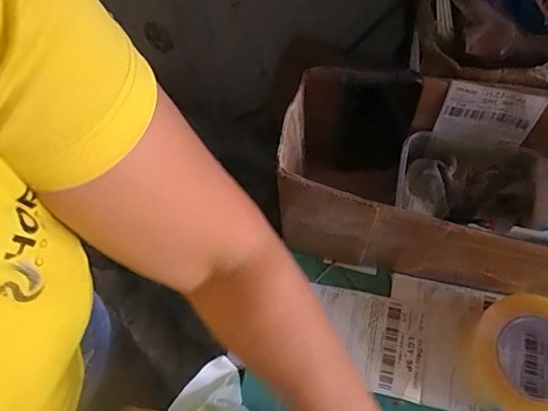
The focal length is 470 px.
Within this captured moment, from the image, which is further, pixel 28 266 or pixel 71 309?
pixel 71 309

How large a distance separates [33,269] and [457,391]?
1.355 feet

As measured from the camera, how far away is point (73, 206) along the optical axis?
24.7 cm

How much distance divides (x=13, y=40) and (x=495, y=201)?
0.49 meters

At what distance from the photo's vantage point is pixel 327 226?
47.5 centimetres

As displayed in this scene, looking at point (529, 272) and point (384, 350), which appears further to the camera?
point (384, 350)

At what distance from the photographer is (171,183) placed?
0.840 ft

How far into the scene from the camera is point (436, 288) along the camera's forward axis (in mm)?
514

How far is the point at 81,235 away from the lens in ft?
0.88

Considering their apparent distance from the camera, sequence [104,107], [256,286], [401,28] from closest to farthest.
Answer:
1. [104,107]
2. [256,286]
3. [401,28]

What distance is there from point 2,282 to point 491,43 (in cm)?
46.3

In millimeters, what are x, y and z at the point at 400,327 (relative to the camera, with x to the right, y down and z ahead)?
(138, 132, 494)

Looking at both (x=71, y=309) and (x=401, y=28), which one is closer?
(x=71, y=309)

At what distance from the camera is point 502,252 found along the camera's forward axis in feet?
1.29

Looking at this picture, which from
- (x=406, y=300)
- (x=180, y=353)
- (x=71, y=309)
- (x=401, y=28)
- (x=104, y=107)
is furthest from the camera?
(x=180, y=353)

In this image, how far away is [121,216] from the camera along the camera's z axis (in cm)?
25.8

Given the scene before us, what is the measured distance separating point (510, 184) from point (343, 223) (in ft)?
0.67

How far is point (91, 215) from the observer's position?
0.837 feet

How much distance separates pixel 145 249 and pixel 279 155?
182 mm

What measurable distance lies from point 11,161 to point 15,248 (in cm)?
3.9

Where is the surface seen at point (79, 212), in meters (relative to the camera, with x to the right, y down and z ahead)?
(-0.097, 0.004, 0.252)

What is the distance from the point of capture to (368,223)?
43.9 cm

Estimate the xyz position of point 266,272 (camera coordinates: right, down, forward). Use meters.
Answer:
(-0.003, 0.040, 0.283)
